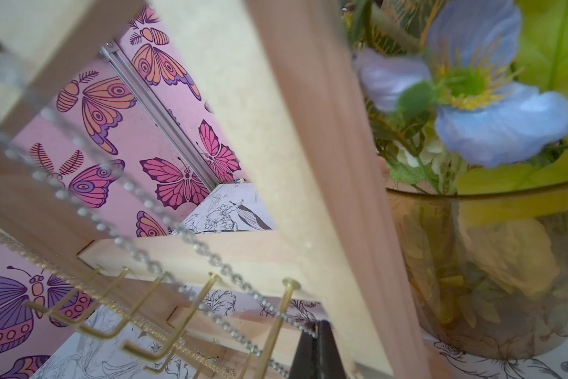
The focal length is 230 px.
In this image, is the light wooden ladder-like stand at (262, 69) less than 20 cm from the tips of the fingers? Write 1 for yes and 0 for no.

1

